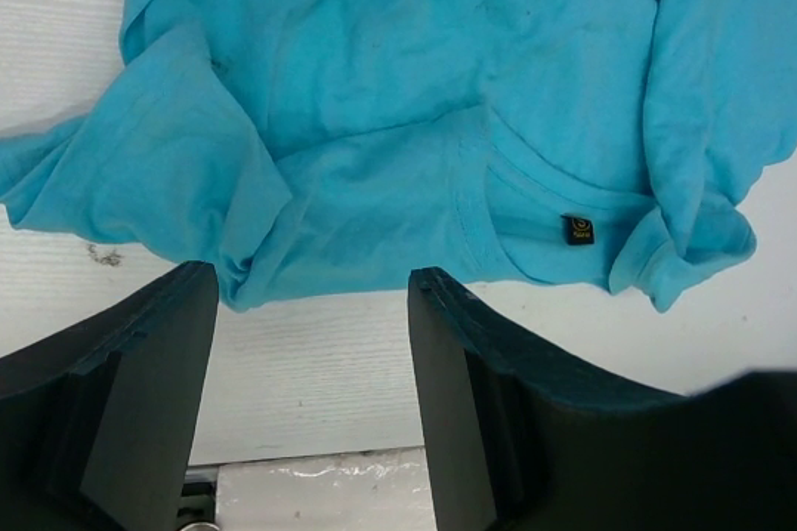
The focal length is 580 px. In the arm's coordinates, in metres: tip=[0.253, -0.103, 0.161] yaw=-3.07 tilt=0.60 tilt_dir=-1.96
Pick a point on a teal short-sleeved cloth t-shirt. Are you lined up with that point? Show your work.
Teal short-sleeved cloth t-shirt: pixel (407, 56)
Going straight down, the gripper lands at: (249, 170)
Offset right in the picture ≈ 0.086 m
Offset up in the picture ≈ 0.040 m
Picture right, in the arm's axes = (cos(yaw), sin(yaw)) = (cos(-3.07), sin(-3.07)) = (-0.997, -0.072)
Picture up, in the arm's axes = (-sin(yaw), cos(yaw)) = (0.072, -0.997)
Move = offset right * picture right + offset up * picture up = 0.086 * (-0.997, -0.072) + 0.040 * (0.072, -0.997) = (-0.083, -0.046) m
Target = tip + move = (0.253, -0.103) + (-0.083, -0.046) = (0.170, -0.149) m
Distance to move = sqrt((-0.083)^2 + (-0.046)^2) = 0.095 m
Lined up (within 0.02 m)? 0.095 >= 0.02, so no
